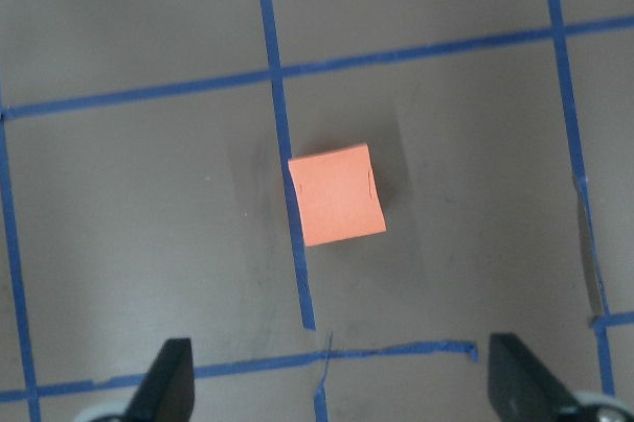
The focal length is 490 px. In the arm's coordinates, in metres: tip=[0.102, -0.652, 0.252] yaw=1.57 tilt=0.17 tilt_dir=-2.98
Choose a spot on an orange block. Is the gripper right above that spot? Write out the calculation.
Orange block: pixel (335, 187)
Where the gripper would land: (327, 259)
Gap right in the picture ≈ 0.006 m
Gap up in the picture ≈ 0.059 m
Picture right, in the arm's axes = (cos(yaw), sin(yaw)) = (cos(1.57), sin(1.57)) = (0.001, 1.000)
Picture up, in the arm's axes = (-sin(yaw), cos(yaw)) = (-1.000, 0.001)
Move = gap right * picture right + gap up * picture up = 0.006 * (0.001, 1.000) + 0.059 * (-1.000, 0.001) = (-0.059, 0.006) m
Target = tip + move = (0.102, -0.652) + (-0.059, 0.006) = (0.043, -0.646) m
Length of the move = sqrt((-0.059)^2 + 0.006^2) = 0.059 m
Lined up (within 0.02 m)? 0.059 >= 0.02, so no
